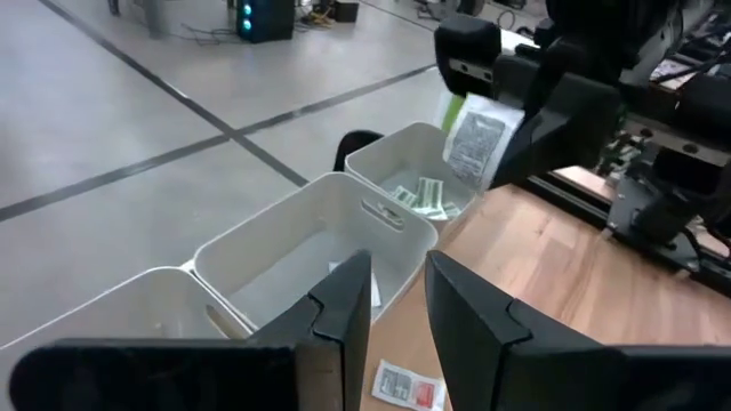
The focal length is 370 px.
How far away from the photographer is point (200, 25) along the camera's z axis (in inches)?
129.14

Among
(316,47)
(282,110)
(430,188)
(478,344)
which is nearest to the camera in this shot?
(478,344)

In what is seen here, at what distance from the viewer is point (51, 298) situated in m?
1.18

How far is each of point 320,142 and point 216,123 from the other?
24.26 inches

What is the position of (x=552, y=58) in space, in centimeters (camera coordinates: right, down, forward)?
(10.4, -8.5, 20.8)

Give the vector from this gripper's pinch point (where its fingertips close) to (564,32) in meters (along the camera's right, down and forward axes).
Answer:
(0.103, -0.120, 0.100)

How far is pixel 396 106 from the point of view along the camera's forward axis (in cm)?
287.6

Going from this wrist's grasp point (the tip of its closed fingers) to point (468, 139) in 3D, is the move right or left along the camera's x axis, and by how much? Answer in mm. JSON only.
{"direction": "right", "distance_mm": 40}

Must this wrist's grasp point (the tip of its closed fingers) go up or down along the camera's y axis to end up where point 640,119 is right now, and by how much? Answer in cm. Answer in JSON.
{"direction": "up", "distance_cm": 6.5}

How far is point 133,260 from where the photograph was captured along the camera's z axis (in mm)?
1350

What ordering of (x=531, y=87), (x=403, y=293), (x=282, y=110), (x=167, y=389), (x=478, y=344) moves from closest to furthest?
(x=167, y=389) < (x=478, y=344) < (x=531, y=87) < (x=403, y=293) < (x=282, y=110)

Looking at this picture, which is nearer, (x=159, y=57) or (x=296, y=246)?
(x=296, y=246)

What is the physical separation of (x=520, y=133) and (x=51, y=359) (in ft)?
0.67

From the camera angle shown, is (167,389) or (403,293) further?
(403,293)

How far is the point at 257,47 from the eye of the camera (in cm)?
322.2

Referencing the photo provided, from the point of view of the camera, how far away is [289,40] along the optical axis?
11.543 ft

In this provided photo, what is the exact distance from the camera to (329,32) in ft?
13.07

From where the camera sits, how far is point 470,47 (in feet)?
0.80

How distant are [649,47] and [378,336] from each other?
0.976 ft

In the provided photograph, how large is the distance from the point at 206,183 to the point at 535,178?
154.7 cm

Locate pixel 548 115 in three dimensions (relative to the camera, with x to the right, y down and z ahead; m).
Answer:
(0.097, -0.050, 0.197)

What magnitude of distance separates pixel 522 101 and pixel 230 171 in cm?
182.6

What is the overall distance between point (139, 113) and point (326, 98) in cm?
120.2

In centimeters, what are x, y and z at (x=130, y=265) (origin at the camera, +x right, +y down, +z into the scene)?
(-86.0, 20.7, 133.1)

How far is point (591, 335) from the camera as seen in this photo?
409 millimetres

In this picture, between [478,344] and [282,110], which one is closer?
[478,344]

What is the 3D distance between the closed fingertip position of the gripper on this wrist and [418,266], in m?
0.25
